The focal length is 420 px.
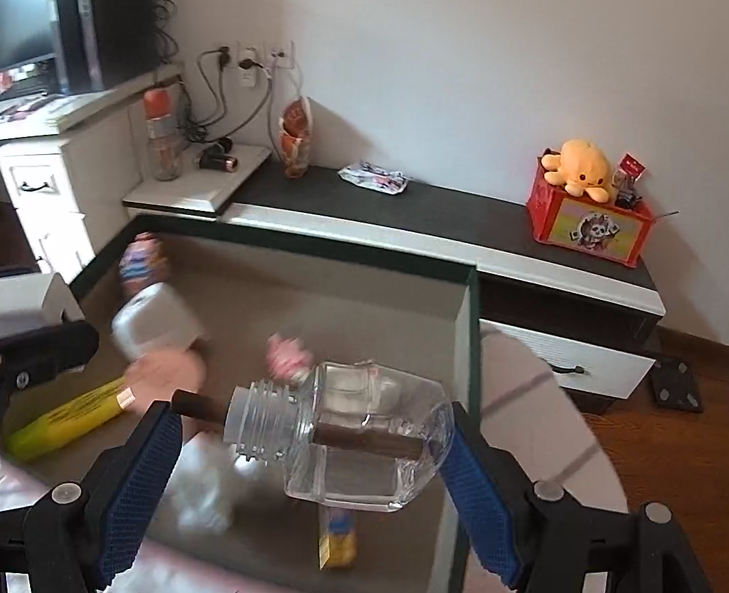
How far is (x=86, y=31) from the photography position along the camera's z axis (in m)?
0.729

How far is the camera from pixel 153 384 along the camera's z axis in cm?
20.0

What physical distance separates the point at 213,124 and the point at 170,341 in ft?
3.854

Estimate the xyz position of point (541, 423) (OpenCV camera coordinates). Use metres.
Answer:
(0.126, 0.086, 0.267)

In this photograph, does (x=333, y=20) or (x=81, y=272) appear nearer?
(x=81, y=272)

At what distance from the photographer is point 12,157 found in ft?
2.469

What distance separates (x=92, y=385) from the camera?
24.3 centimetres

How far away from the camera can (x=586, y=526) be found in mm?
64

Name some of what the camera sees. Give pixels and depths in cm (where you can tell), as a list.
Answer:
- clear plastic bottle [367,427]
- brown stick [202,409]: 10.6 cm

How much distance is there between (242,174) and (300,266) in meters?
0.883

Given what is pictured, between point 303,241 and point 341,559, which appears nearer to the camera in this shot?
point 341,559

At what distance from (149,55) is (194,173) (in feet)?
1.339

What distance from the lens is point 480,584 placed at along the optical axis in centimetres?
18.5

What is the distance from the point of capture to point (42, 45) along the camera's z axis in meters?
0.912

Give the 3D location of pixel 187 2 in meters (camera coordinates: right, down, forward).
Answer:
(-0.495, -0.895, 0.961)

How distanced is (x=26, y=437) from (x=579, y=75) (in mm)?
1301

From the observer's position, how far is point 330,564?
0.565ft

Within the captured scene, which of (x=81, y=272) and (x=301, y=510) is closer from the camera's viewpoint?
(x=301, y=510)
